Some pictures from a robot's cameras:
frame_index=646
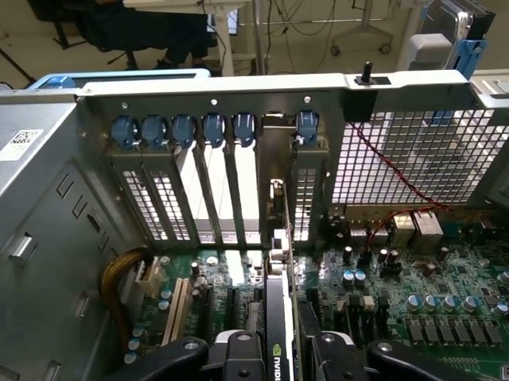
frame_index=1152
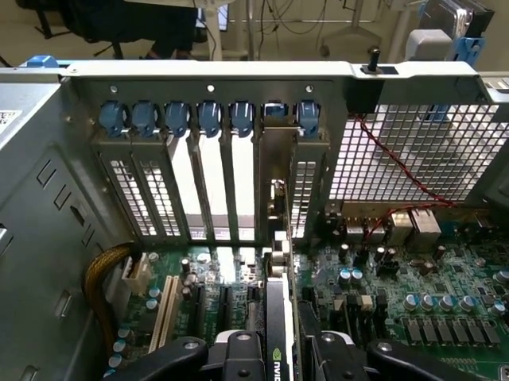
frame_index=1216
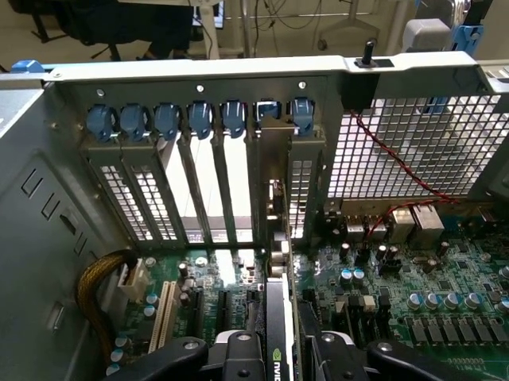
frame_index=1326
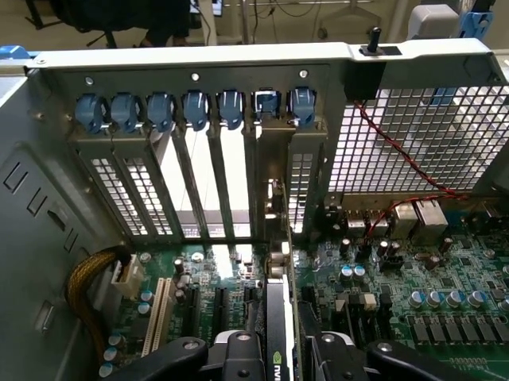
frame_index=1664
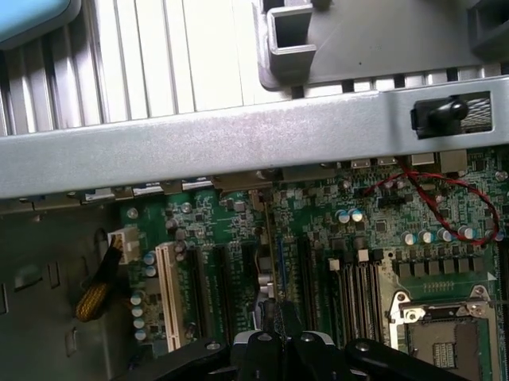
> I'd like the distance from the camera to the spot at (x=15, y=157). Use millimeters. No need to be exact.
84 mm
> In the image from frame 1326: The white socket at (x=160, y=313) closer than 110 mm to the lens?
No
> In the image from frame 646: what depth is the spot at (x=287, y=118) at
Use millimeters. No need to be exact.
201 mm
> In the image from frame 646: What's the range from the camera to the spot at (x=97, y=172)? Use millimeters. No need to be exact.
207 mm
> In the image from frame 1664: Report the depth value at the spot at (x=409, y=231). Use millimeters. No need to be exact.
228 mm
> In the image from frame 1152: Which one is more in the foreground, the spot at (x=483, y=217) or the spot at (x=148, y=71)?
The spot at (x=148, y=71)
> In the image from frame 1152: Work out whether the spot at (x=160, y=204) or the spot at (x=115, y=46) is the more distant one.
The spot at (x=115, y=46)
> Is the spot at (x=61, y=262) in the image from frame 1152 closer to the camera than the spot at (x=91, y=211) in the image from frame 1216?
Yes
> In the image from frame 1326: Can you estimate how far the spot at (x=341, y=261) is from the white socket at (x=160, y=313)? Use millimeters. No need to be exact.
139 mm
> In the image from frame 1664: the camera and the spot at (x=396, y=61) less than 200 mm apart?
No
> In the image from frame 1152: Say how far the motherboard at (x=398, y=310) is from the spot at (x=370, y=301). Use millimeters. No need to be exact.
32 mm
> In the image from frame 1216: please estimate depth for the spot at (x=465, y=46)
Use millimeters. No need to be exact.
295 mm
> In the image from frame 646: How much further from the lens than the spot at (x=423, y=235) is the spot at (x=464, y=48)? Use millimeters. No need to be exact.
51 mm
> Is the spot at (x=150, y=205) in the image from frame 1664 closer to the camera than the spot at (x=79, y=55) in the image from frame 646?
Yes
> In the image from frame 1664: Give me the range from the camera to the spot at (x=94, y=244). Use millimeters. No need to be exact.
217 mm
